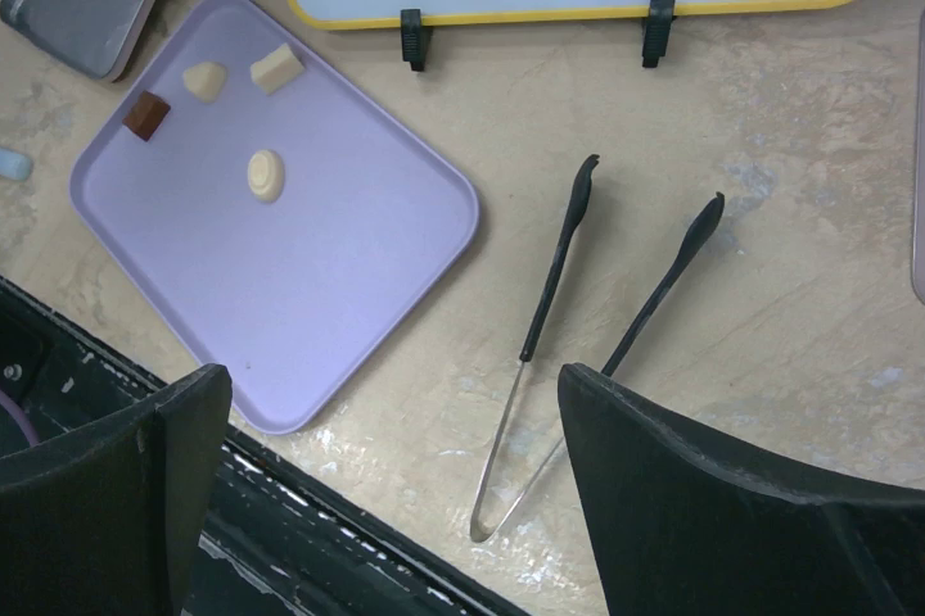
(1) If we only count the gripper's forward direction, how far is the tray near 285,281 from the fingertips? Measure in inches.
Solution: Approx. 7.4 inches.
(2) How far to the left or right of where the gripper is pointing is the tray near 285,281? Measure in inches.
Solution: Left 3.1 inches.
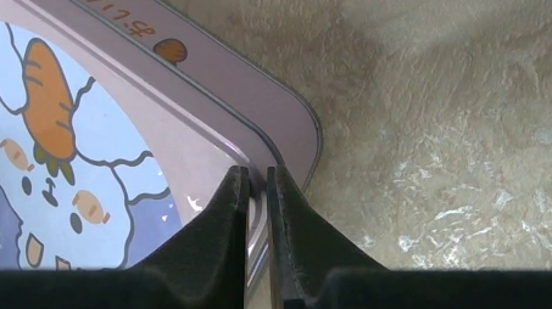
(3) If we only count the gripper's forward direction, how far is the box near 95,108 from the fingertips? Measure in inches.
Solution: Approx. 1.2 inches.
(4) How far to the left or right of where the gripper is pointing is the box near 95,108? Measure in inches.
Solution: Left 2.2 inches.
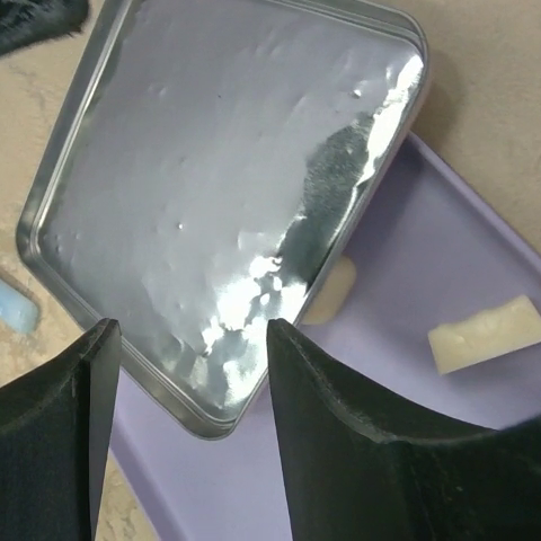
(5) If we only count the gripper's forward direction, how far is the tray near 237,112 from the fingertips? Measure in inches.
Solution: Approx. 4.3 inches.
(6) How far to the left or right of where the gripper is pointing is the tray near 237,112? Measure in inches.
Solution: Right 0.7 inches.
